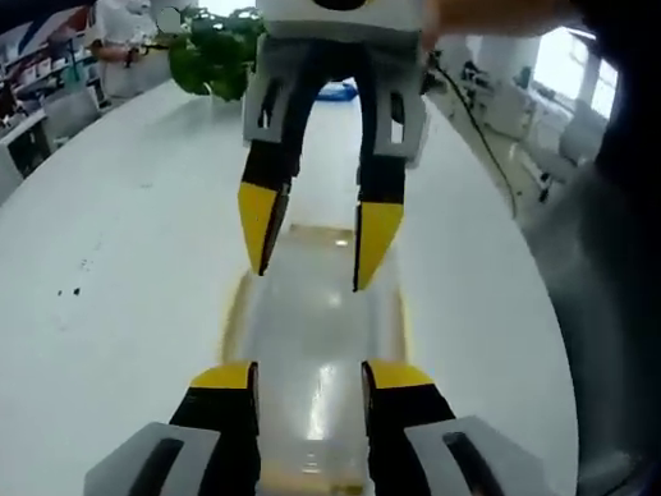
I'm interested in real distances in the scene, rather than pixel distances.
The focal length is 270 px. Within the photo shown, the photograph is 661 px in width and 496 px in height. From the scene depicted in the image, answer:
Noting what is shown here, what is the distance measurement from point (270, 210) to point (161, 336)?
18.0 cm

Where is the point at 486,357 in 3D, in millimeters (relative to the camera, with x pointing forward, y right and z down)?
(220, 155, 108)

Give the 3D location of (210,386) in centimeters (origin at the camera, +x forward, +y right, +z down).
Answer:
(8.1, -4.2, 5.0)

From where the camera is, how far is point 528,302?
0.872 ft

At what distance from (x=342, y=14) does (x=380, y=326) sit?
23.6cm

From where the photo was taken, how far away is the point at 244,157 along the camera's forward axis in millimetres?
428

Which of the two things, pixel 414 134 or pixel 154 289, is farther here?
pixel 154 289

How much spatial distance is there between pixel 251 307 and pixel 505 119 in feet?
12.401

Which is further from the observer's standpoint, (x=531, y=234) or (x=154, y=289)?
(x=531, y=234)

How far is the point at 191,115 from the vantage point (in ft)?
1.913

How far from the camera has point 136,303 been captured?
226 mm

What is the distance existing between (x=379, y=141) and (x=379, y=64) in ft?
0.136

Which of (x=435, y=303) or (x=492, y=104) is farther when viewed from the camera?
(x=492, y=104)

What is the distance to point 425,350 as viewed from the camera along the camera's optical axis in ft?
0.742

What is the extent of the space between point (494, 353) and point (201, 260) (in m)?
0.326

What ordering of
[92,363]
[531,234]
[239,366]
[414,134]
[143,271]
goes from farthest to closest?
[531,234]
[143,271]
[92,363]
[414,134]
[239,366]

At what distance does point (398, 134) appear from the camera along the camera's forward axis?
12.4 centimetres

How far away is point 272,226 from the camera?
0.136 metres

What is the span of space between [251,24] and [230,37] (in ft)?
0.244

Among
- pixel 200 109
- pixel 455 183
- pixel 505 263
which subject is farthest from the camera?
pixel 200 109

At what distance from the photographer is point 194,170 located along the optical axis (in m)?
0.397

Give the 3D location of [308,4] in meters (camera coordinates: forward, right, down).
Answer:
(0.077, -0.006, -0.098)

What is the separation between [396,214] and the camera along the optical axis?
5.11 inches
